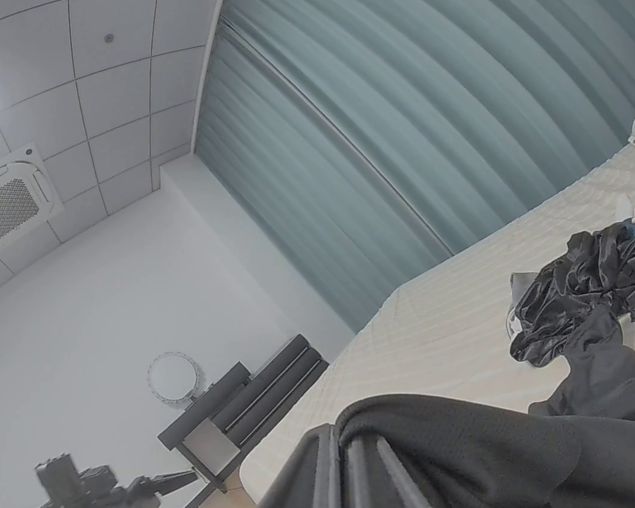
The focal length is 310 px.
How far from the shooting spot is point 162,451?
2.390 m

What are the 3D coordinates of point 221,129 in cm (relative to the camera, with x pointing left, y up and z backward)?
(97.3, 125.5, -292.1)

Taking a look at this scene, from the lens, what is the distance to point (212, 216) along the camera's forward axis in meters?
3.258

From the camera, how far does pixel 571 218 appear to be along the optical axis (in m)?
0.802

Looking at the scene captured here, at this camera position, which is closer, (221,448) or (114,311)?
(221,448)

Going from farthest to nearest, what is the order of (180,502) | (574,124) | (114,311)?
1. (114,311)
2. (180,502)
3. (574,124)

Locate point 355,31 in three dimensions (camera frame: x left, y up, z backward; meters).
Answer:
(-0.208, 1.316, -1.574)

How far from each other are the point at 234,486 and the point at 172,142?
3.527 metres

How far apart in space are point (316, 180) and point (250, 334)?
177.8cm

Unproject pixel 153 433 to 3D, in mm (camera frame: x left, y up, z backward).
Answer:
(1570, -1668, -2437)

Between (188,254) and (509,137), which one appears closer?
(509,137)

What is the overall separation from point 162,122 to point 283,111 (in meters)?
1.343

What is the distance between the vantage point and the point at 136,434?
237.3cm

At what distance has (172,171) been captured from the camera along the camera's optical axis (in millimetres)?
3283

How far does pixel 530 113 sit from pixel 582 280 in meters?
1.236

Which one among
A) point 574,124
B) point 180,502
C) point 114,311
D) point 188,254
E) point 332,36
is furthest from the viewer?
point 188,254

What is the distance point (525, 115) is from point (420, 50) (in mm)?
641

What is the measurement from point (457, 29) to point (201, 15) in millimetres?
1952

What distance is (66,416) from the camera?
2.193 m

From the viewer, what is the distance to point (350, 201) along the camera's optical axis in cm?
233.3

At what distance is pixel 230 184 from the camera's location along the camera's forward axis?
3344 mm

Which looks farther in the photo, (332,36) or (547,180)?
(332,36)

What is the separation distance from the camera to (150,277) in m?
3.063
